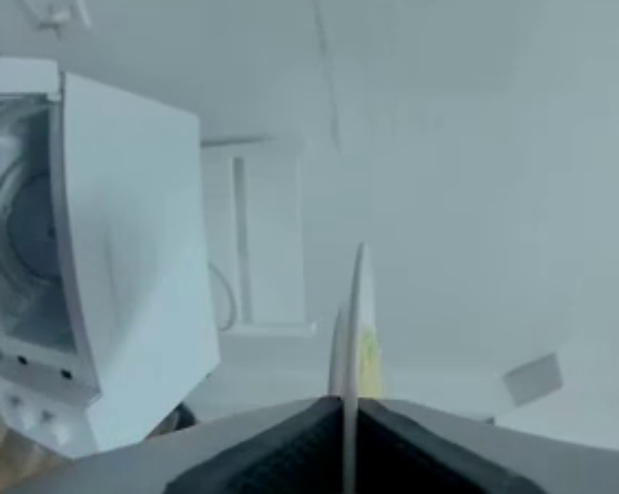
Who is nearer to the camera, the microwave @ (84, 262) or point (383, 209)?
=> microwave @ (84, 262)
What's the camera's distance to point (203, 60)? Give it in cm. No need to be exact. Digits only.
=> 57
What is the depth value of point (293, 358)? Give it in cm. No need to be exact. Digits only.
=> 125
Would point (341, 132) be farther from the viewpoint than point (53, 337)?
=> Yes
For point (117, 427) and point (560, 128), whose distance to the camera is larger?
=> point (560, 128)
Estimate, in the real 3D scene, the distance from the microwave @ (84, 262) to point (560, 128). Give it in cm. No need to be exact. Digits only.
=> 81
